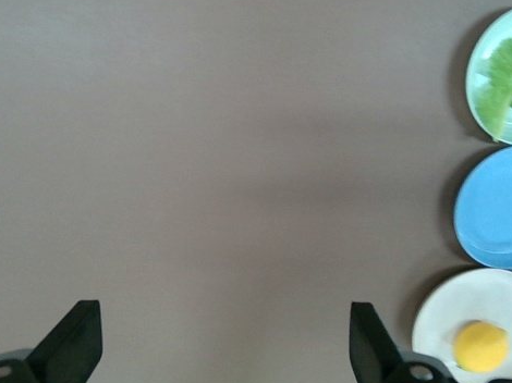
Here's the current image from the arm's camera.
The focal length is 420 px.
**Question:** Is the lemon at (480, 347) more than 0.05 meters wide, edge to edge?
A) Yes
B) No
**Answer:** A

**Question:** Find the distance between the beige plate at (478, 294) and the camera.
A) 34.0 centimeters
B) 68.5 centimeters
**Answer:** B

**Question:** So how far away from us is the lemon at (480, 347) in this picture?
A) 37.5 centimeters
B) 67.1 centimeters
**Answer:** B

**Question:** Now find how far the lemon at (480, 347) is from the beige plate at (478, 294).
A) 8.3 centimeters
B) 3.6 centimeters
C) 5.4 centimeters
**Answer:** A

